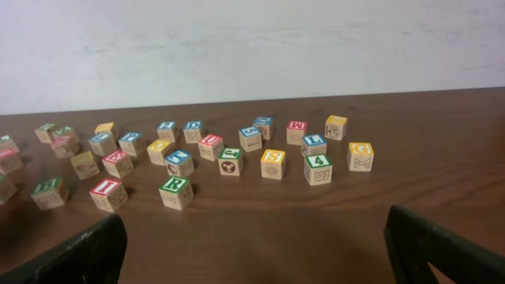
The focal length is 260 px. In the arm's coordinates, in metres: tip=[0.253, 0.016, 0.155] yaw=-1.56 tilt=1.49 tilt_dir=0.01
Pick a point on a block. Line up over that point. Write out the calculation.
Block: at (176, 190)
Where the gripper would land: below the image
Error right in the image ≈ -0.103 m
Error up in the image ≈ 0.182 m
Image right, in the arm's axes = (cos(yaw), sin(yaw)) = (cos(-1.56), sin(-1.56)) = (0.011, -1.000)
Image up, in the arm's axes = (-sin(yaw), cos(yaw)) = (1.000, 0.011)
Move = error right × image right + error up × image up = -0.103 × (0.011, -1.000) + 0.182 × (1.000, 0.011) = (0.181, 0.105) m
Goal = tip + move = (0.253, 0.016) + (0.181, 0.105) = (0.434, 0.121) m
Distance to move = √(0.181² + 0.105²) = 0.209 m
Lined up before the move (within 0.02 m)? 0.209 ≥ 0.02, so no
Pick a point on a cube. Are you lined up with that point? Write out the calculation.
Cube: at (318, 166)
Where the gripper would land: below the image
Error right in the image ≈ 0.079 m
Error up in the image ≈ 0.213 m
Image right, in the arm's axes = (cos(yaw), sin(yaw)) = (cos(-1.56), sin(-1.56)) = (0.011, -1.000)
Image up, in the arm's axes = (-sin(yaw), cos(yaw)) = (1.000, 0.011)
Move = error right × image right + error up × image up = 0.079 × (0.011, -1.000) + 0.213 × (1.000, 0.011) = (0.214, -0.077) m
Goal = tip + move = (0.253, 0.016) + (0.214, -0.077) = (0.467, -0.061) m
Distance to move = √(0.214² + (-0.077)²) = 0.227 m
Lined up (within 0.02 m)? 0.227 ≥ 0.02, so no
